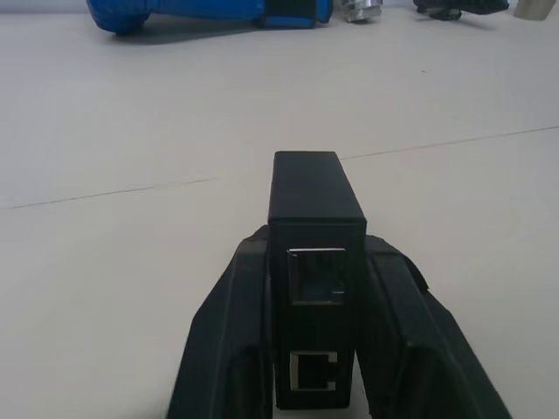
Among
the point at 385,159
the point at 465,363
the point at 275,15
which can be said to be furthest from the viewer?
the point at 275,15

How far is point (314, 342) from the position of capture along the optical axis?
78 millimetres

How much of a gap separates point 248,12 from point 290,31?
0.173ft

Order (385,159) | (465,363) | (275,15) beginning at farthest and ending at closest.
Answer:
1. (275,15)
2. (385,159)
3. (465,363)

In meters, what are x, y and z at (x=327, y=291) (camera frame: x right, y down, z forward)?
(0.010, 0.018, 0.075)

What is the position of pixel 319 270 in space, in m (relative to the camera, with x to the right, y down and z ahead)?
(0.009, 0.013, 0.074)

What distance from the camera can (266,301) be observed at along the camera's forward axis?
0.213 ft

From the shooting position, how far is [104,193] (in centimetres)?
16.2

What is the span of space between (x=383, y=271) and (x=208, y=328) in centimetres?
3.7

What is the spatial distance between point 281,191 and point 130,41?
35.0 centimetres

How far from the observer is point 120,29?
355 mm

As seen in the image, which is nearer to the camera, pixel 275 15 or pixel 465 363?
pixel 465 363

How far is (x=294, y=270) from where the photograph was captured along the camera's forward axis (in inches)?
2.94

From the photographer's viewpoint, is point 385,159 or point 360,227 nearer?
point 360,227

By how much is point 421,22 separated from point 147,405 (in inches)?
21.33

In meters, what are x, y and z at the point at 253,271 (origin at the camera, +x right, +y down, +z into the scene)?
(-0.005, 0.013, 0.072)

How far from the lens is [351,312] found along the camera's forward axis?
75 millimetres

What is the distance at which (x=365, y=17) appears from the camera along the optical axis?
0.45 metres

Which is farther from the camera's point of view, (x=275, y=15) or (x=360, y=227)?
(x=275, y=15)

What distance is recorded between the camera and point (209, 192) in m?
0.16

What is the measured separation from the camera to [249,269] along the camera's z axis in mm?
72
